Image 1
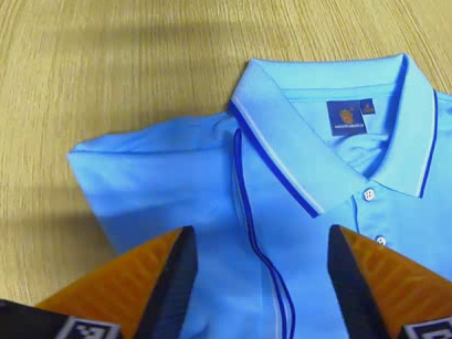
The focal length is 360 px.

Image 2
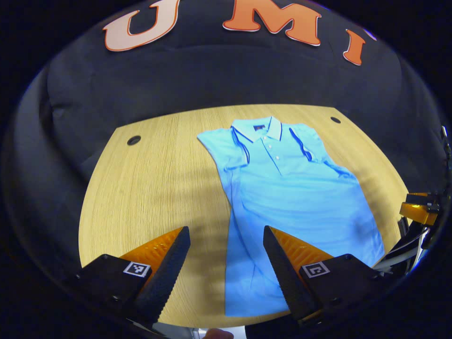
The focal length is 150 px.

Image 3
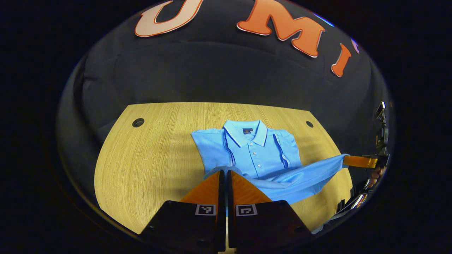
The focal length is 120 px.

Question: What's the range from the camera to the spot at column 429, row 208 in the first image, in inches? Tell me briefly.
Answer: Somewhere near 9.0 inches.

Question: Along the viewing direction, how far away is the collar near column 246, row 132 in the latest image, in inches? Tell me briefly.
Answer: It's roughly 15.9 inches from the lens.

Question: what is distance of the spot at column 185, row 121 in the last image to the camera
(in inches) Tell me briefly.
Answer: 16.4 inches from the camera.

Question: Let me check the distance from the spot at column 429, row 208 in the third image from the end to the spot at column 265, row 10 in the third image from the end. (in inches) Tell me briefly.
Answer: That's roughly 9.0 inches.

